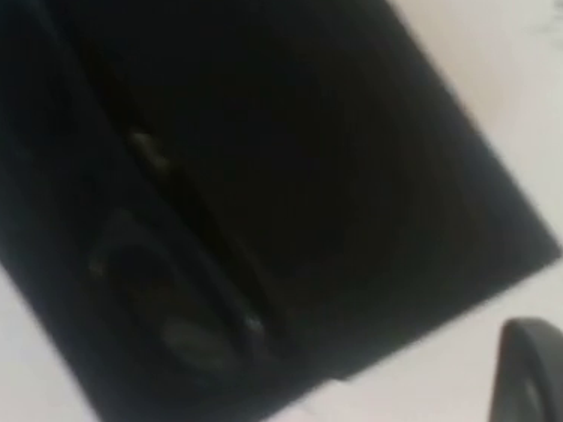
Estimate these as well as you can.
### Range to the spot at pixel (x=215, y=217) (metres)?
~0.248 m

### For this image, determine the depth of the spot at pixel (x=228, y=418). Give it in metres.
~0.247 m

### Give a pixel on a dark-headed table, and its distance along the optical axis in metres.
This image doesn't seem to have a dark-headed table in it.

